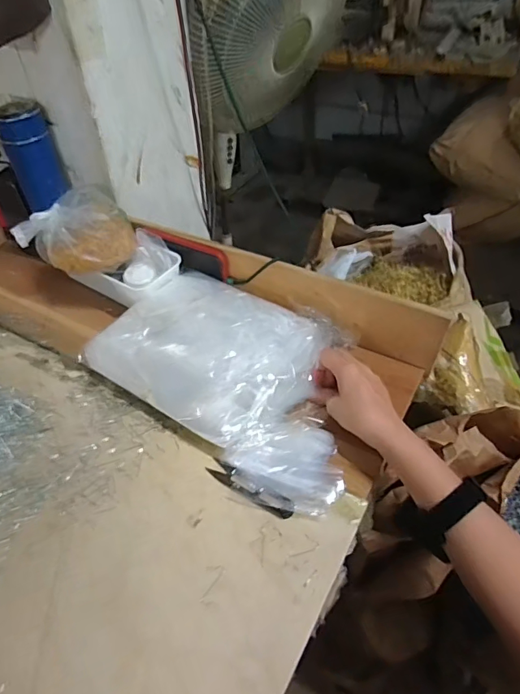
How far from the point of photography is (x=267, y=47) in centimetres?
89.3

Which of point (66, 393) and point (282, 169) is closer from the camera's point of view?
point (66, 393)

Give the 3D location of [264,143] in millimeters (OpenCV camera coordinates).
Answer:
(16, -998, 2343)

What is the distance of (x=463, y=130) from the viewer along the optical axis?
1.71 meters

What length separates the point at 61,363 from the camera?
0.58 metres

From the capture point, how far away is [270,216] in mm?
2244

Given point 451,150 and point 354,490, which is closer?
point 354,490

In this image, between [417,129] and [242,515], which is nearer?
[242,515]

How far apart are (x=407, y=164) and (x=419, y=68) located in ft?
1.89

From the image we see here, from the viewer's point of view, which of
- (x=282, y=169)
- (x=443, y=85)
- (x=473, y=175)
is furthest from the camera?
(x=282, y=169)

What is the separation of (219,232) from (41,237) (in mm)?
849

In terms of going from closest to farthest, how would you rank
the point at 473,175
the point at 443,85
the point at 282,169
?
1. the point at 473,175
2. the point at 443,85
3. the point at 282,169

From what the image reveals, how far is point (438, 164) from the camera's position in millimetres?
1730

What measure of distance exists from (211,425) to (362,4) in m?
2.04

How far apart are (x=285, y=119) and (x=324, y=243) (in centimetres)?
142.2

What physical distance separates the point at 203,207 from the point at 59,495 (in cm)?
59.8

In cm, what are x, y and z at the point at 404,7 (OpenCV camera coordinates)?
(51.5, -121.3, 177.1)

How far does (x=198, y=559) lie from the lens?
15.93 inches

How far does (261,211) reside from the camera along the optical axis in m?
2.30

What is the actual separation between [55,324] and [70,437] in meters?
0.20

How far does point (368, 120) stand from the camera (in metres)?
2.23

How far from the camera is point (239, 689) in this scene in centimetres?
33.8

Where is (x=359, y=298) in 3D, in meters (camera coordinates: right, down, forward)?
(0.120, -0.057, 0.561)
